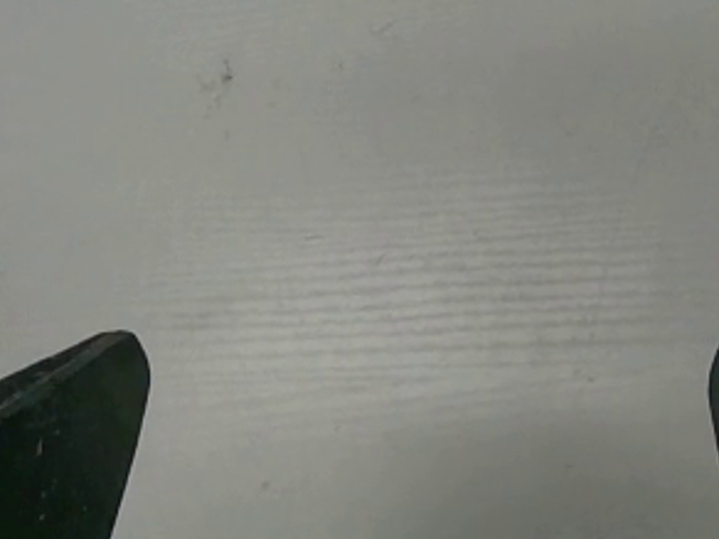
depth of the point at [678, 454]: 309 mm
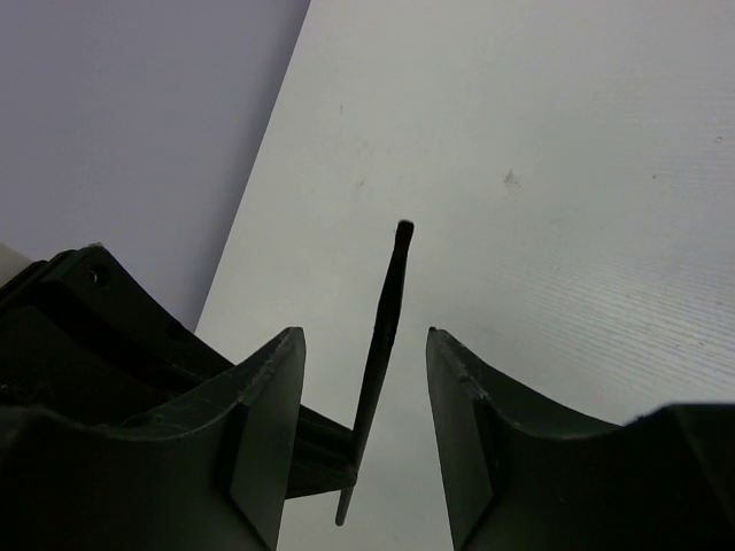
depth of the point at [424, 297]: 416 mm
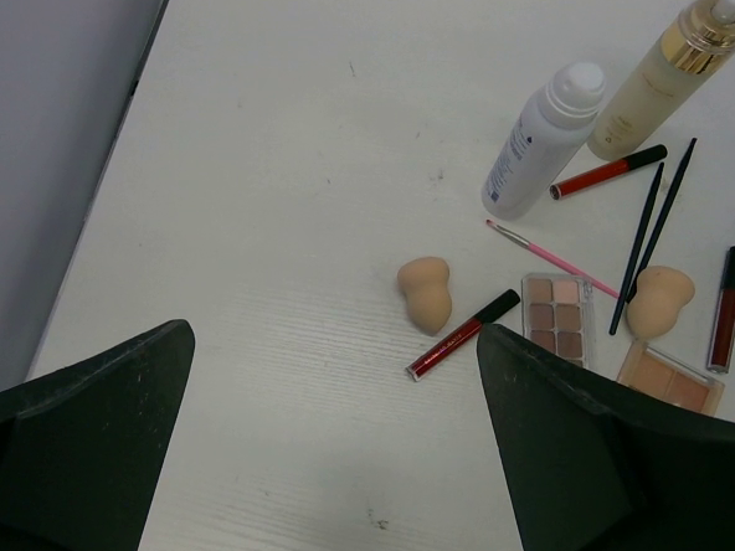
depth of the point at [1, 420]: 72 mm
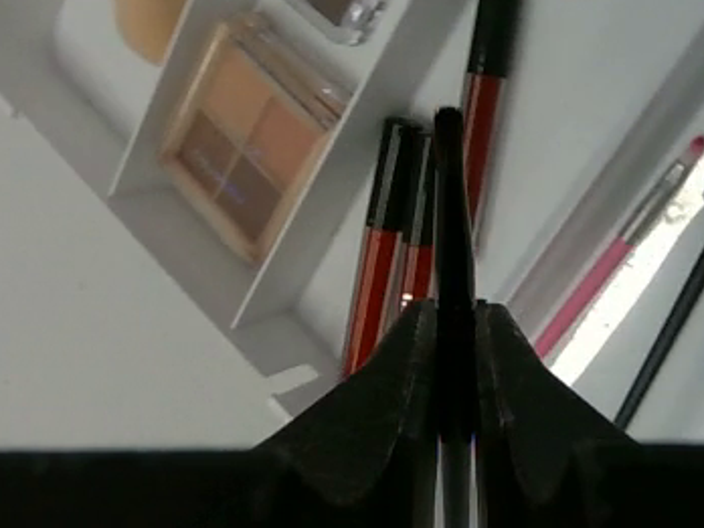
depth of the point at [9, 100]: 354 mm
